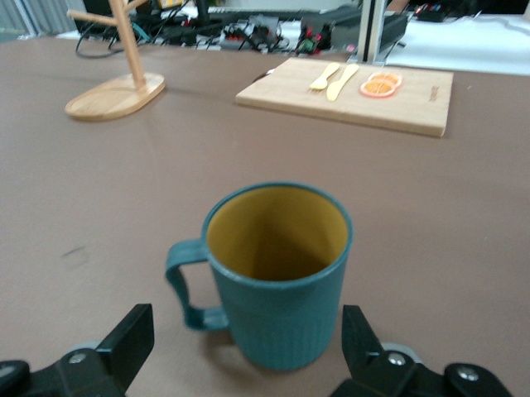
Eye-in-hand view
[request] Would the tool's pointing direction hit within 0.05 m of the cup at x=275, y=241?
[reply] yes
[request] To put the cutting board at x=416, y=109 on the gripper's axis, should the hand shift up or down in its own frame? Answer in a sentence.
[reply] In the tool frame, pointing straight at the cutting board at x=416, y=109 requires the gripper to move up.
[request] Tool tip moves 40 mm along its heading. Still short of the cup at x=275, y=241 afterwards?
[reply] yes
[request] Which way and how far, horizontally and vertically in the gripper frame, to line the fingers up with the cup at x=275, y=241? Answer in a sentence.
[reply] The alignment correction needed for the cup at x=275, y=241 in the gripper's frame is 1.6 cm to the right and 2.8 cm up.
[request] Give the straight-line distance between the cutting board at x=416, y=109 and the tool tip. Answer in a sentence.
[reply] The straight-line distance between the gripper tips and the cutting board at x=416, y=109 is 43.7 cm.
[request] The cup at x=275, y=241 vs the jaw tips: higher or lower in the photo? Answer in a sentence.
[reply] The cup at x=275, y=241 is higher in the photo.
